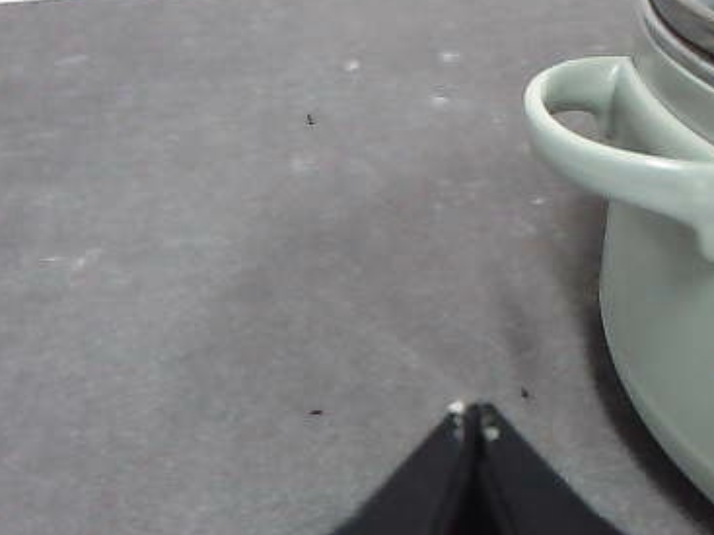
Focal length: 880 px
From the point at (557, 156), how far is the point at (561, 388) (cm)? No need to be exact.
~12 cm.
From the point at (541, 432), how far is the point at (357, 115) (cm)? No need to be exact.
~27 cm.
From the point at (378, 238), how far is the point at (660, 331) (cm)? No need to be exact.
~18 cm.
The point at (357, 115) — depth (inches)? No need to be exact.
~20 in.
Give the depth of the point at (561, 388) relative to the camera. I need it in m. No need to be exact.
~0.31 m.
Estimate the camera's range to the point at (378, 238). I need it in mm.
~398 mm.
